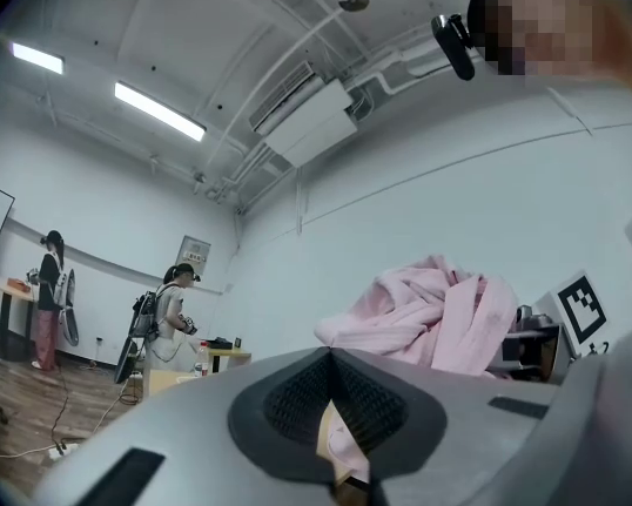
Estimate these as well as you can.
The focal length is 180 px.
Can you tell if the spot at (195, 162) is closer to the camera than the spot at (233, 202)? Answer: Yep.
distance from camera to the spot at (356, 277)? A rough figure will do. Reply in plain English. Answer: I'd estimate 1.2 metres.
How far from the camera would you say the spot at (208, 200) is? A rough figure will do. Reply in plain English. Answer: 3.0 metres, roughly.
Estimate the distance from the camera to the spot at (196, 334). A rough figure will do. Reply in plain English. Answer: Looks like 2.4 metres.
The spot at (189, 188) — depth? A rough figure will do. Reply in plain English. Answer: Looks like 2.8 metres.
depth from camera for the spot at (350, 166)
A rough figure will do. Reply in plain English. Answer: Looks like 1.8 metres.
